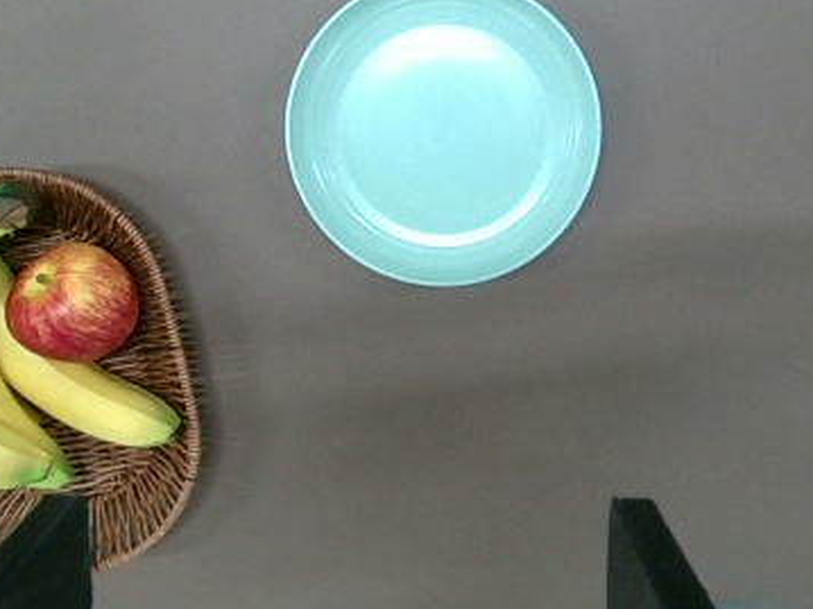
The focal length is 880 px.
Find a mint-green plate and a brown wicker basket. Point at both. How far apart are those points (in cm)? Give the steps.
Mint-green plate: at (442, 112), depth: about 56.8 cm
Brown wicker basket: at (137, 490), depth: about 60.4 cm
Offset in the image plane: about 33.3 cm
Depth offset = 60.4 - 56.8 = 3.6 cm
Straight-line distance = sqrt(offset in the image plane^2 + depth offset^2) = sqrt(33.3^2 + 3.6^2) = 33.5 cm
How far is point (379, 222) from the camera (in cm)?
57.4
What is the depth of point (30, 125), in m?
0.592
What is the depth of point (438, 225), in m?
0.574
